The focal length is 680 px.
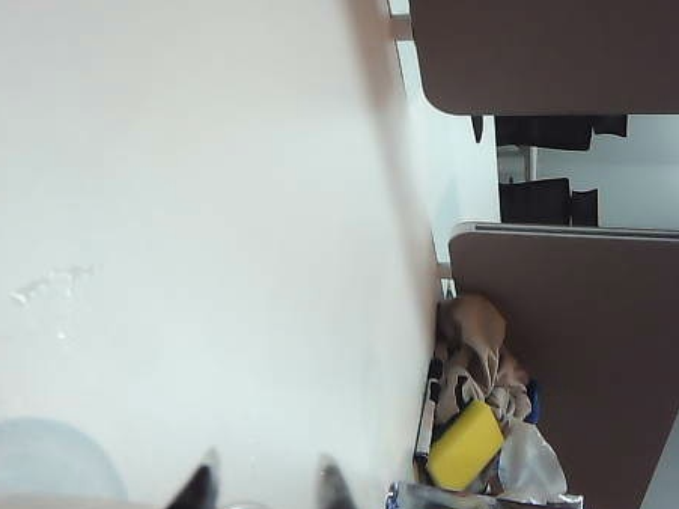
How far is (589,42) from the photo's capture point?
561 millimetres

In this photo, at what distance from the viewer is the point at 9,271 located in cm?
19.0

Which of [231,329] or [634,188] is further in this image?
[634,188]

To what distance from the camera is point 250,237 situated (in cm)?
34.1

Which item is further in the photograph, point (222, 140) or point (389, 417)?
point (389, 417)

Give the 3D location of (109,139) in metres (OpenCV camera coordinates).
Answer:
(-0.078, -0.039, 0.228)

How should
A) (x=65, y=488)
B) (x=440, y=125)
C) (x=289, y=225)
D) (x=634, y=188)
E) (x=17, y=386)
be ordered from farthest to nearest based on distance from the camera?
(x=634, y=188) > (x=440, y=125) > (x=289, y=225) > (x=65, y=488) > (x=17, y=386)

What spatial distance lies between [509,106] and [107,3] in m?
0.48

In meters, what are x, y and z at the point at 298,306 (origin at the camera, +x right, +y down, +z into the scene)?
(-0.025, 0.031, 0.414)

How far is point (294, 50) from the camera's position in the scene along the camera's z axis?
38.4 cm

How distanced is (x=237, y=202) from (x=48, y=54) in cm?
13.5

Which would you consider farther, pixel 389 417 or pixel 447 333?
pixel 447 333

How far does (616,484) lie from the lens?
1.40 metres

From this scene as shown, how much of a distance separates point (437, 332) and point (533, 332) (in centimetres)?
15.0

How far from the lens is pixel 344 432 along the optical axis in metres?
0.52

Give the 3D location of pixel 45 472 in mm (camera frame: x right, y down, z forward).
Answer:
(-89, 66, 211)

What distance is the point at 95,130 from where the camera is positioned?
22.1cm

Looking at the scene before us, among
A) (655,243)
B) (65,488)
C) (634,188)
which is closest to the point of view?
(65,488)

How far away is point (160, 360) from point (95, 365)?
40 millimetres

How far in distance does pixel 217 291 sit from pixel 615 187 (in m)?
6.01

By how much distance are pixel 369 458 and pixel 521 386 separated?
427 millimetres

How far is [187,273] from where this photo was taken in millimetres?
283

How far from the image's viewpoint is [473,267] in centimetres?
88.7
